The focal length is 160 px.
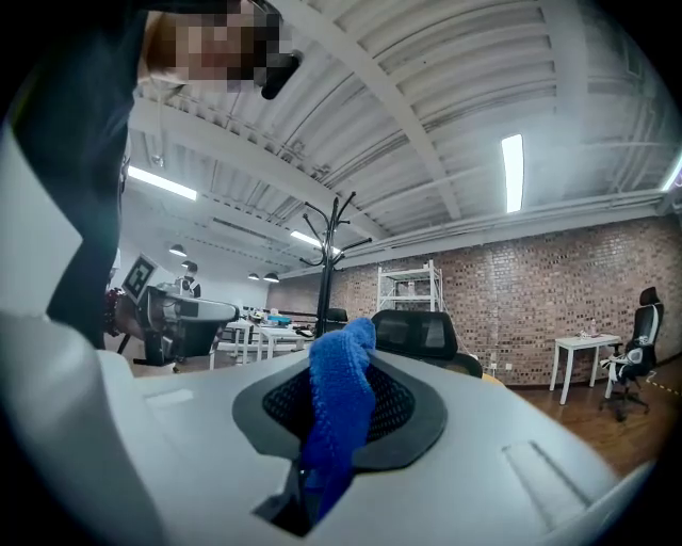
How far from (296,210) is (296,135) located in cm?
159.9

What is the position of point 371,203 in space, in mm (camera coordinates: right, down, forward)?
(481, -1170, 2691)

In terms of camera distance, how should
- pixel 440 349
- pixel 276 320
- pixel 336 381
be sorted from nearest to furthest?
pixel 336 381 < pixel 440 349 < pixel 276 320

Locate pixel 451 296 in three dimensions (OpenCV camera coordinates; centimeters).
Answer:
(184.6, 47.4, 245.1)

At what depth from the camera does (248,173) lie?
5.758 ft

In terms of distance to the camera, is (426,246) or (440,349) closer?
(440,349)

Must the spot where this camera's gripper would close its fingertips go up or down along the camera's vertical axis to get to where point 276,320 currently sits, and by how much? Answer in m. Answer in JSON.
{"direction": "down", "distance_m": 0.901}

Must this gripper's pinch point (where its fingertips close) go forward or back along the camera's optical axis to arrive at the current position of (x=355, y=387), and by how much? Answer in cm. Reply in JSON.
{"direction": "back", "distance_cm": 4.4}

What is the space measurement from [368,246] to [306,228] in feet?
5.08

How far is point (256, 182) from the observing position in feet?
7.70

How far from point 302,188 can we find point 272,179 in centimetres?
43.5

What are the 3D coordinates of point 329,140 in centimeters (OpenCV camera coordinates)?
(-17.2, -156.7, 163.7)

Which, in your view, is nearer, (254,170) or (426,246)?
(254,170)

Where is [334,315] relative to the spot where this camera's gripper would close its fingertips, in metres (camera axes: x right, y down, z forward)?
(-0.130, 0.575, 2.054)

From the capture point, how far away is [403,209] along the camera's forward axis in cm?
272.9

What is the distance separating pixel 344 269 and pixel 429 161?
344.9 cm

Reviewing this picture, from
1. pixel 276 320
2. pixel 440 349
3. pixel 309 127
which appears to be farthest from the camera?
pixel 276 320

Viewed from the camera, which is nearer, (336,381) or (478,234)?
(336,381)

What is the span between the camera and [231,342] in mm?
2884

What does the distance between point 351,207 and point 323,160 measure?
1.00m

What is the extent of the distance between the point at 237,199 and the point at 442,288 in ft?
14.21

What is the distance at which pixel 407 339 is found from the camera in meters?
0.57

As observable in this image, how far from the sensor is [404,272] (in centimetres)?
254.6

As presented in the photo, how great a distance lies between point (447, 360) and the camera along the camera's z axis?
0.46 metres

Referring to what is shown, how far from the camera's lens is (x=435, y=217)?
8.975 feet

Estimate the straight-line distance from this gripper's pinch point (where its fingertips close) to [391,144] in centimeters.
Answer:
220.6

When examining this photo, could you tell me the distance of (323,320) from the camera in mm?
702
